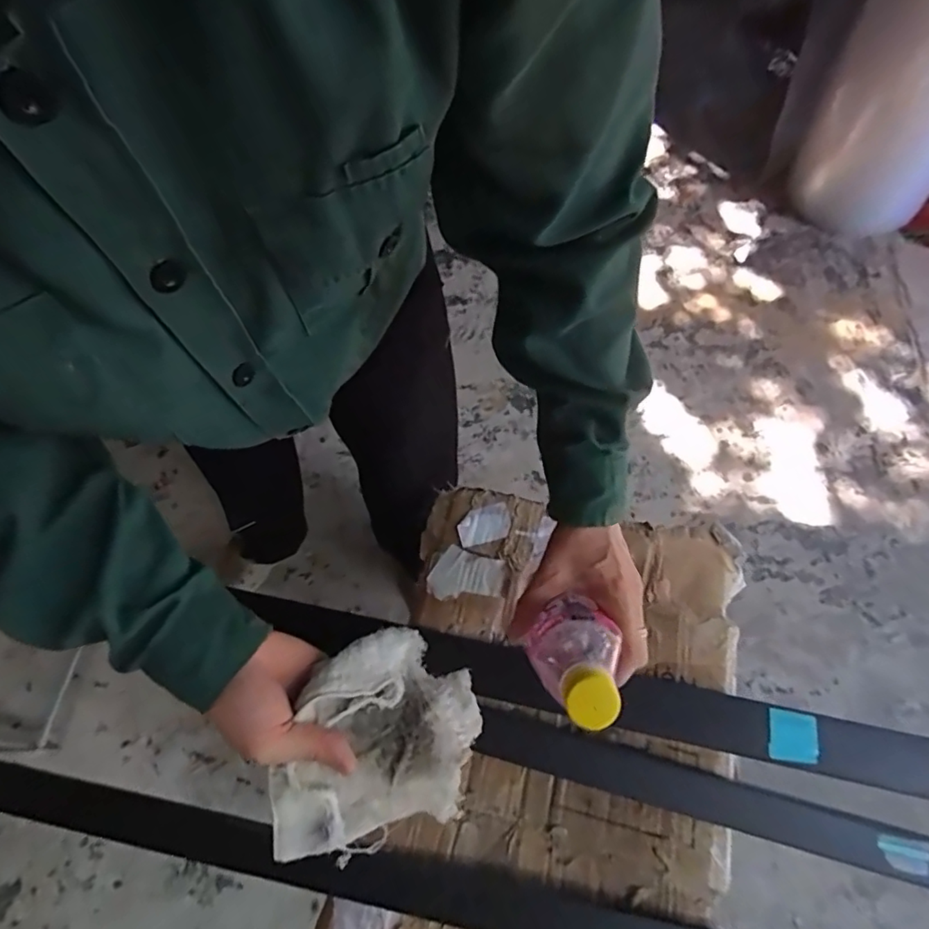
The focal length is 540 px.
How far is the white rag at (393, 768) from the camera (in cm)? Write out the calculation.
Endpoints: (371, 633), (371, 852)
True size ≈ 14.8 cm
Size in pixels = 852 − 633 = 219 px
Depth = focal length × true size / size in pixels = 540 × 14.8 / 219 = 36.5 cm
